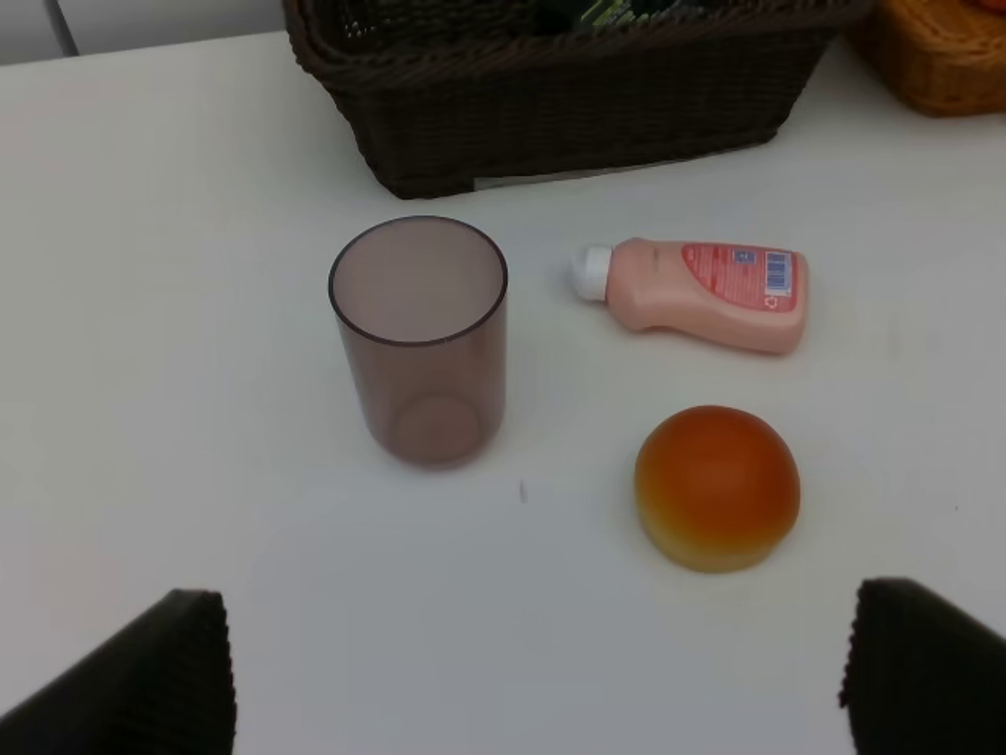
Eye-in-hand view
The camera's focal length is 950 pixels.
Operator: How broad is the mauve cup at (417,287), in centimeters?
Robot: 6.3 centimeters
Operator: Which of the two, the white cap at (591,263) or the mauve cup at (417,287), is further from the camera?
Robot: the white cap
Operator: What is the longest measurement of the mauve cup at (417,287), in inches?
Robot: 4.2 inches
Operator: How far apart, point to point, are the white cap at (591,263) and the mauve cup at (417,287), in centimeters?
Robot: 11.3 centimeters
